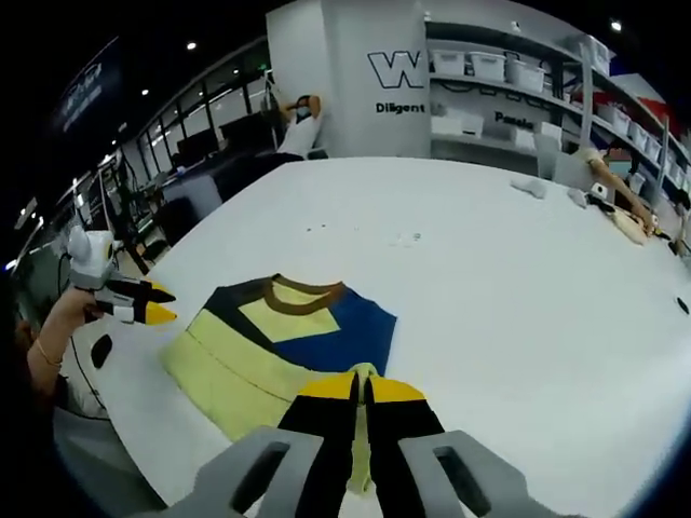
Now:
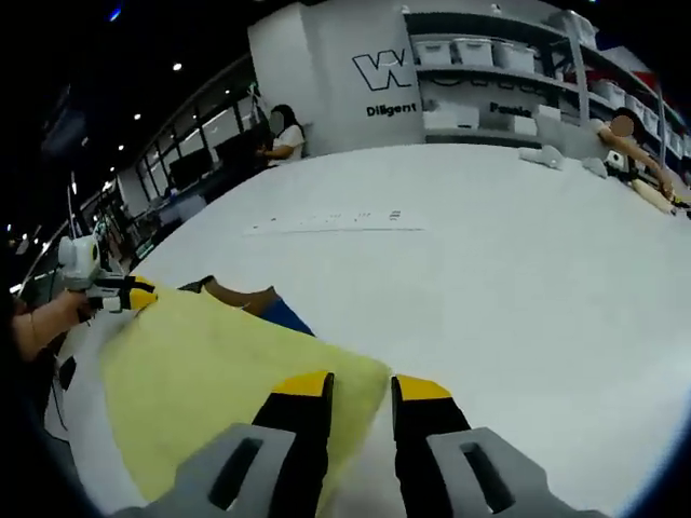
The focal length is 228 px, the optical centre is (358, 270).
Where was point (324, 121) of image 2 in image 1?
[334, 113]
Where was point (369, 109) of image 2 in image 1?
[379, 105]
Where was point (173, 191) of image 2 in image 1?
[179, 169]
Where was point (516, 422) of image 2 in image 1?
[480, 352]
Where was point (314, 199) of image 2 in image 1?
[351, 209]
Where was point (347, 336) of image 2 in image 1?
[398, 308]
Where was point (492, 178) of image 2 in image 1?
[485, 207]
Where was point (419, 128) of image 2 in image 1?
[425, 130]
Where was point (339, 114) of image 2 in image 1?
[349, 107]
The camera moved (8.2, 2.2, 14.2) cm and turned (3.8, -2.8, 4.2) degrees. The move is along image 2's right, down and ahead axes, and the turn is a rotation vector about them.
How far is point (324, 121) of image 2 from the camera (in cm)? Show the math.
Match in image 1: (334, 113)
Lens distortion: too large to triangulate
Depth ~ 196.1 cm
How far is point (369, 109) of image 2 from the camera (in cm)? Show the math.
Match in image 1: (379, 105)
Lens distortion: too large to triangulate
Depth ~ 196.7 cm
